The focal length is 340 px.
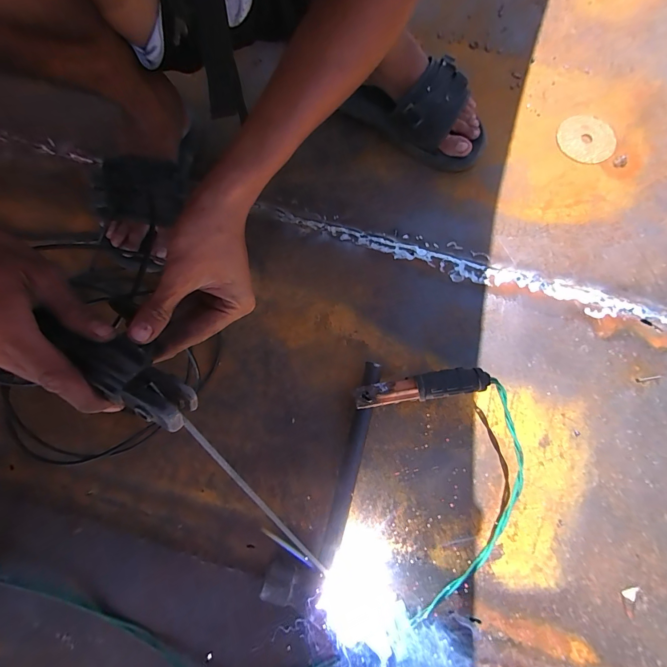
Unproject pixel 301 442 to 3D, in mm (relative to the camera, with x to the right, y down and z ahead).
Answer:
(-39, 129, 414)

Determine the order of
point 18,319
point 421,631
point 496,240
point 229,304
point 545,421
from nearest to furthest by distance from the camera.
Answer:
point 18,319 → point 229,304 → point 421,631 → point 545,421 → point 496,240

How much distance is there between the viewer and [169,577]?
0.38m

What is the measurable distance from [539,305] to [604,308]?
0.09 meters

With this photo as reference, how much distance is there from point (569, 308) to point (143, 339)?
1.650 ft

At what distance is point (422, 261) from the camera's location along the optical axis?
0.47 metres

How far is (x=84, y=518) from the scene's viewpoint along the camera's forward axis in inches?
15.12

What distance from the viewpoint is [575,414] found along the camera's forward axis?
44.2 cm

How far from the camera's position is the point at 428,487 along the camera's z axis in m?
0.41

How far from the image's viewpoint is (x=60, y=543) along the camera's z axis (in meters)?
0.37

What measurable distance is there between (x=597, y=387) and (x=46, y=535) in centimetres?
67.2

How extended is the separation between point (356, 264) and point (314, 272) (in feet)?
0.19

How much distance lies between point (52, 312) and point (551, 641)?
567 millimetres

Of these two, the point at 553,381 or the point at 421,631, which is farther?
the point at 553,381

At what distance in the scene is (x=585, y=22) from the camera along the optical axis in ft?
1.86

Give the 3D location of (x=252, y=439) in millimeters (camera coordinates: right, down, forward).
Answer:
(-99, 128, 416)

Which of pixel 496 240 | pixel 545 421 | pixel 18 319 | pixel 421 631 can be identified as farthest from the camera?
pixel 496 240

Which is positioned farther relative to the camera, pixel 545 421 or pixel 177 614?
pixel 545 421

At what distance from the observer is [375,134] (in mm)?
512

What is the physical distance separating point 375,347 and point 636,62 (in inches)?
24.64

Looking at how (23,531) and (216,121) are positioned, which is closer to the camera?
(23,531)

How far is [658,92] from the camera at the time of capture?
542mm

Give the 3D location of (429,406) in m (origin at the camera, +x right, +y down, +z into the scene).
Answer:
(0.117, 0.089, 0.431)
